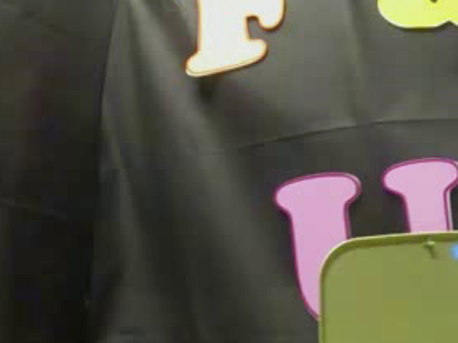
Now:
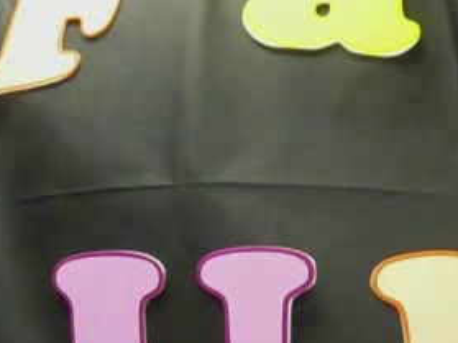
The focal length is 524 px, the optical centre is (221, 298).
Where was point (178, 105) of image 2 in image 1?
[349, 73]
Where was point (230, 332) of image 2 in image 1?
[410, 218]
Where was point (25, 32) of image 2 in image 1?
[213, 27]
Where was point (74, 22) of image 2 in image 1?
[253, 18]
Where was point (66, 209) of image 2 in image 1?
[280, 149]
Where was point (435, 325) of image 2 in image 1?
out of view
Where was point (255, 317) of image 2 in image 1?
[425, 206]
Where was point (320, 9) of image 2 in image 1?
out of view
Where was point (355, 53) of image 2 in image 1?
out of view
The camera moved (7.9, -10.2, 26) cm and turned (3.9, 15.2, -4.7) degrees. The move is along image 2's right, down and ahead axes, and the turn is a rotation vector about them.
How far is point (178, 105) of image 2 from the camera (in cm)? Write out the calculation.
Match in image 1: (349, 73)
Lens distortion: too large to triangulate
Depth ≈ 58.3 cm
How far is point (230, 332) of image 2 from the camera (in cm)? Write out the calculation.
Match in image 1: (410, 218)
Lens distortion: too large to triangulate
Depth ≈ 53.7 cm
